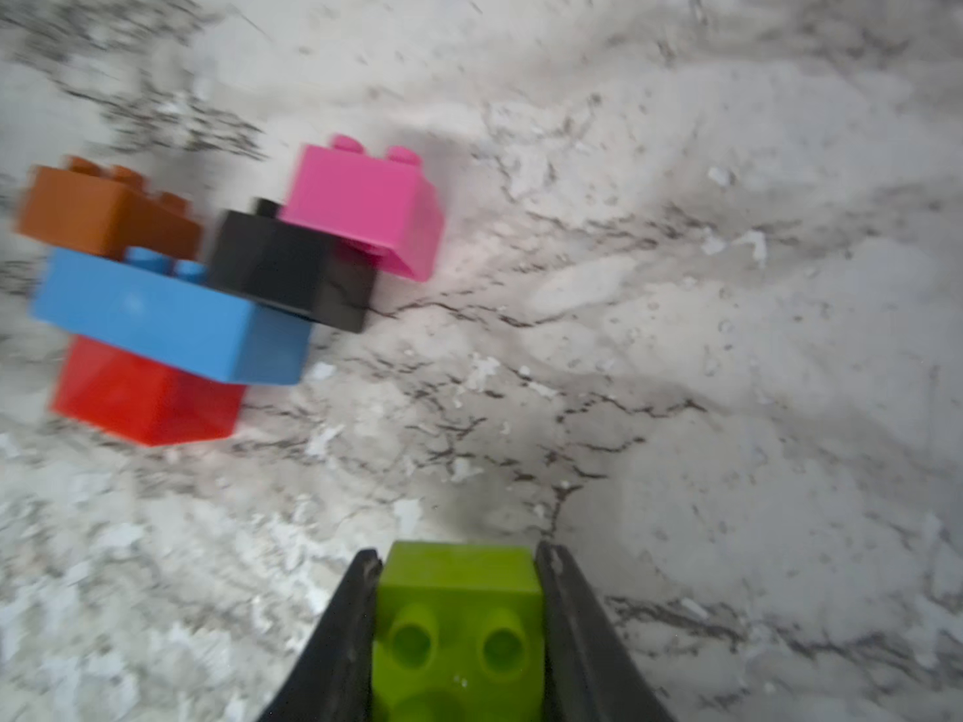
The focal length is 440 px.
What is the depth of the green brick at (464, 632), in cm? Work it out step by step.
Real span ≈ 2.8 cm
Opposite edges: (376, 632), (542, 632)
Span in pixels = 542 - 376 = 166 px
Distance from the camera = focal length · real span / span in pixels = 440 · 2.8 / 166 = 7.4 cm
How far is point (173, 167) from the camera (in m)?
0.153
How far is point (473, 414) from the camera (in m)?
0.124
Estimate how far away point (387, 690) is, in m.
0.072
